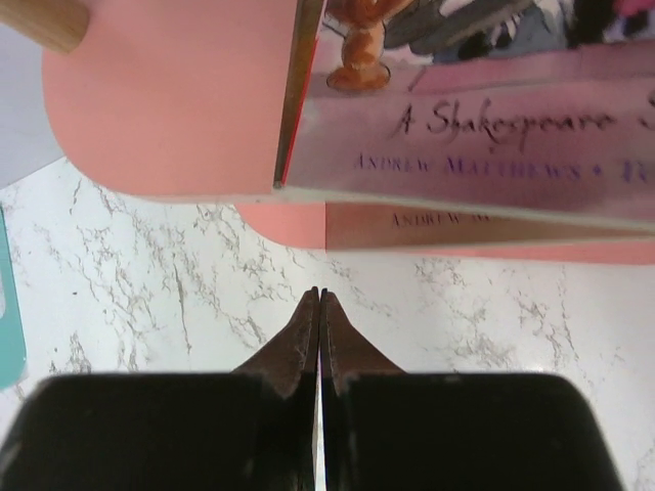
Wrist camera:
Of the point at column 176, row 116 and the pinkish-purple book at column 481, row 123, the more remote from the camera is the point at column 176, row 116.
Comparing how far the point at column 82, row 226 and the point at column 608, row 180 are from the camera, the nearer is the point at column 608, row 180.
Measured from the camera, the point at column 612, row 19 is 8.2 cm away.
Behind the point at column 90, row 127, at a greater camera distance, sits the point at column 194, row 223, by 21.3 cm.
As far as I can tell, the point at column 93, row 204 is 46.3 cm from the camera.
The straight-line distance between the point at column 93, row 204 and the pinkish-purple book at column 481, row 123 is 48.1 cm.
The estimated distance from the point at column 176, row 116 to the point at column 608, row 180 is 15.8 cm.
Straight-line distance, the point at column 612, row 19 to the point at column 82, row 226: 51.5 cm.
